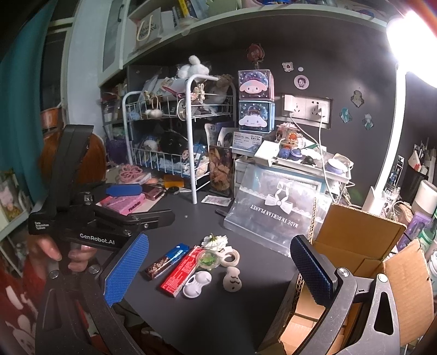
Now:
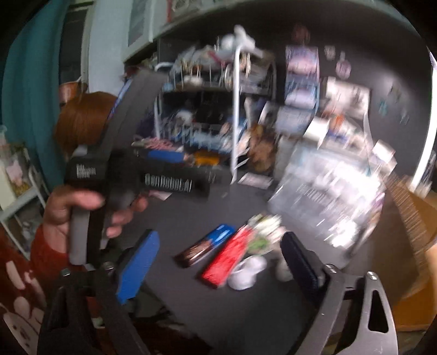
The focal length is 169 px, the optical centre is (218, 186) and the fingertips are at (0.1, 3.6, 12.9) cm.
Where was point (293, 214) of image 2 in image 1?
[249, 229]
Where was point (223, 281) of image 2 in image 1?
[177, 291]
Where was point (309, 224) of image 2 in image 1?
[264, 237]
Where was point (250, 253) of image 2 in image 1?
[200, 267]
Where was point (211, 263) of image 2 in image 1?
[168, 277]
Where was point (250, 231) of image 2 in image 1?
[200, 249]
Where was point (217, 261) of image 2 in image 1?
[173, 275]
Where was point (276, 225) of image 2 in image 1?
[224, 244]
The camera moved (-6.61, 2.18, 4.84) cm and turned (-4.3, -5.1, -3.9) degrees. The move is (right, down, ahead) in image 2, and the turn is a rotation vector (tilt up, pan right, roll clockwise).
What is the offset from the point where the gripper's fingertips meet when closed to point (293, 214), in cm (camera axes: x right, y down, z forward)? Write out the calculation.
Same point in image 1: (249, 229)
Lens distortion: too large to triangulate
Depth by eye ≈ 33.4 cm
Right of the camera ≈ 16.3 cm
Down from the camera ≈ 6.1 cm
From the fingertips = (right, down, depth) - fingertips = (16.3, 6.1, 33.4) - (0.1, 3.6, 12.9) = (16.2, 2.5, 20.5) cm
Between the fingers? no
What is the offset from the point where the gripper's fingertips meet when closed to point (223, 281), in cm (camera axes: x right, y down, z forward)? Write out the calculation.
Same point in image 1: (177, 291)
Lens distortion: too large to triangulate
Depth by eye ≈ 21.1 cm
Right of the camera ≈ 0.7 cm
Down from the camera ≈ 13.5 cm
From the fingertips = (right, down, depth) - fingertips = (0.7, 13.5, 21.1) - (0.1, 3.6, 12.9) = (0.6, 9.9, 8.2) cm
Between the fingers? no
